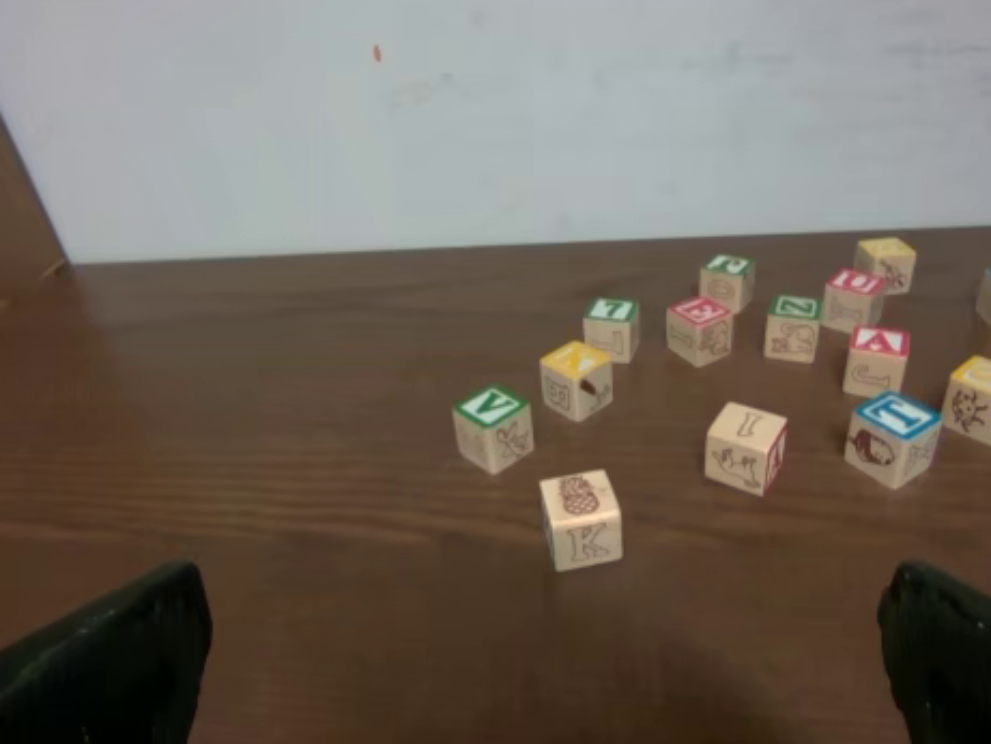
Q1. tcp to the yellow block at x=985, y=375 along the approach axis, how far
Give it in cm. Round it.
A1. approx. 24 centimeters

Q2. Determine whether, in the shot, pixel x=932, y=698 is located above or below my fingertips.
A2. below

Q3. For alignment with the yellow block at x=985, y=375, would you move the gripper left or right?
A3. right

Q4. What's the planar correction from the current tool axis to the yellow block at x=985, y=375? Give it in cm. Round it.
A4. right 23 centimeters and down 9 centimeters

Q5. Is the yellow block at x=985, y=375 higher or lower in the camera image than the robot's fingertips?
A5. higher

